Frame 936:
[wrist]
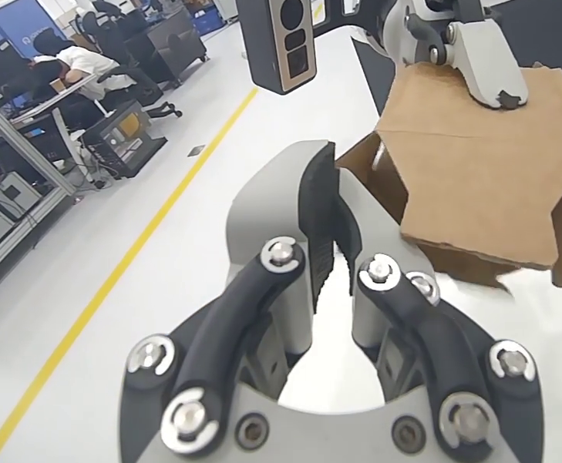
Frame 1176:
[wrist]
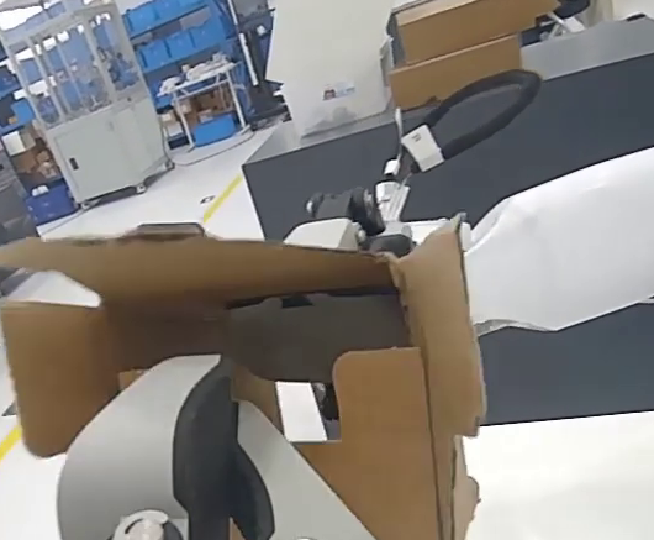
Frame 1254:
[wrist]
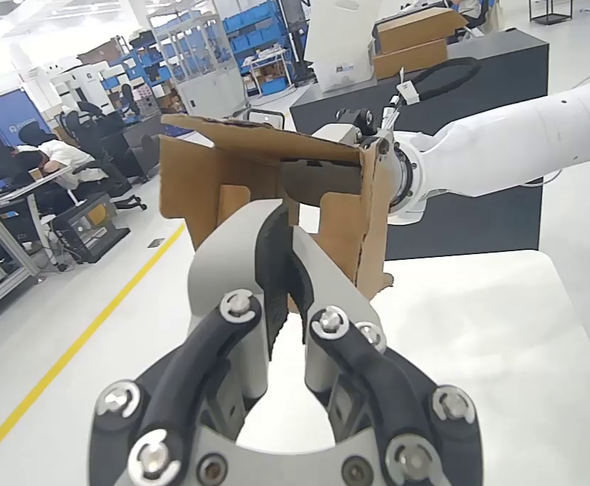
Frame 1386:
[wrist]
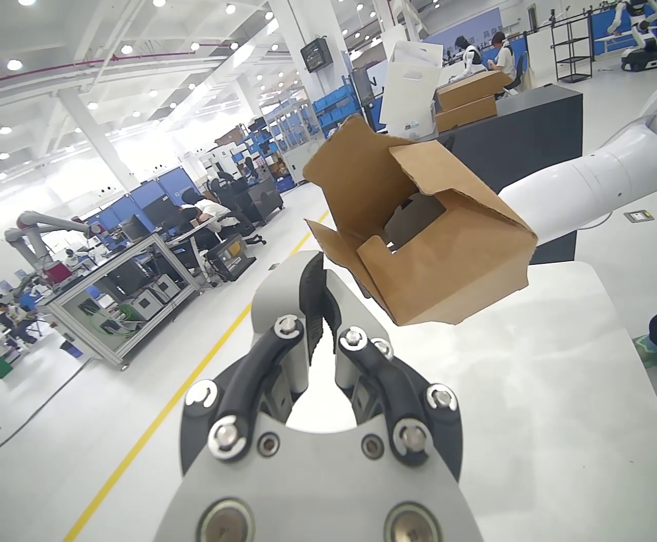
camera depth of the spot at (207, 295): 2.99 metres.
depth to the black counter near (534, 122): 0.78 metres.
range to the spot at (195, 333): 2.35 metres.
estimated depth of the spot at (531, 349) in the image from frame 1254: 0.46 metres.
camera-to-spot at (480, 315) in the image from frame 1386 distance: 0.50 metres.
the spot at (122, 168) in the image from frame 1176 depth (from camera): 6.12 metres.
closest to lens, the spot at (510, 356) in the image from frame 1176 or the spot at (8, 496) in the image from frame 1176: The spot at (510, 356) in the image from frame 1176.
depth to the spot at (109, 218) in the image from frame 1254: 2.97 metres.
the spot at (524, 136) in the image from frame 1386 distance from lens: 0.81 metres.
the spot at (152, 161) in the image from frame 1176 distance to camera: 6.32 metres.
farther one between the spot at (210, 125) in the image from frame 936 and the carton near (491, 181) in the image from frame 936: The spot at (210, 125) in the image from frame 936.
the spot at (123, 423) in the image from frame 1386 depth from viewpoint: 1.73 metres.
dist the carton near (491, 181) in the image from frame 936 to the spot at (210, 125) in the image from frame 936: 3.08 metres.
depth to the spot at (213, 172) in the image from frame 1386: 4.18 metres.
